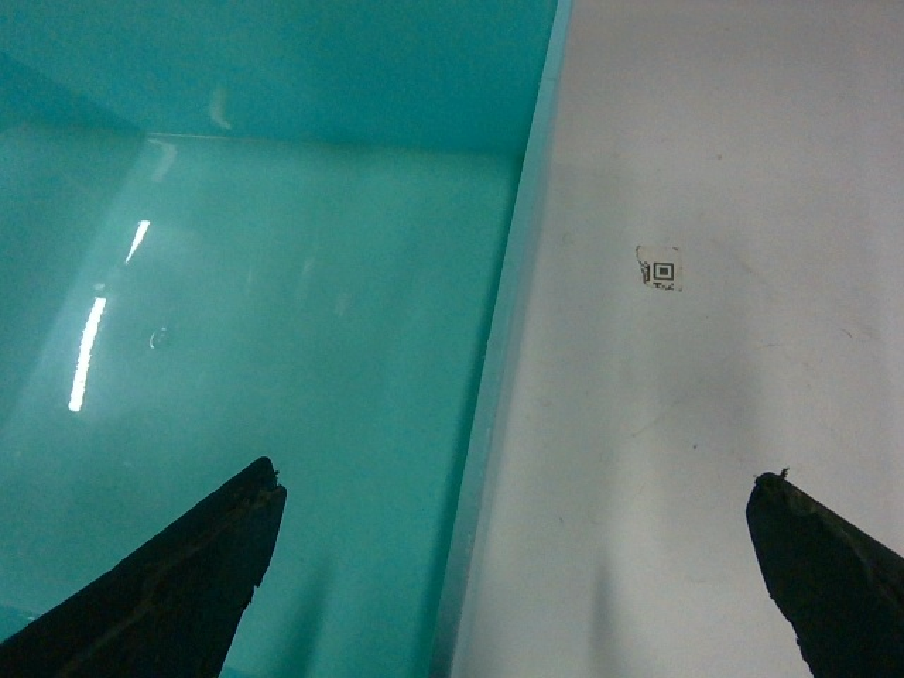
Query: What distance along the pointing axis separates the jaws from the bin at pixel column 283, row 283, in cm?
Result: 14.7 centimeters
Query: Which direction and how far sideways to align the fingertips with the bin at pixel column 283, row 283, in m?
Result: Left 0.088 meters
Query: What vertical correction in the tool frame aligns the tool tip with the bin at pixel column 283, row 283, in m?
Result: Down 0.026 meters
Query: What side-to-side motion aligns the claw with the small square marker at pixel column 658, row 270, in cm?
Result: Right 6.7 centimeters
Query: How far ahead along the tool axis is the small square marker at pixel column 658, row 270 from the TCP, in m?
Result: 0.134 meters
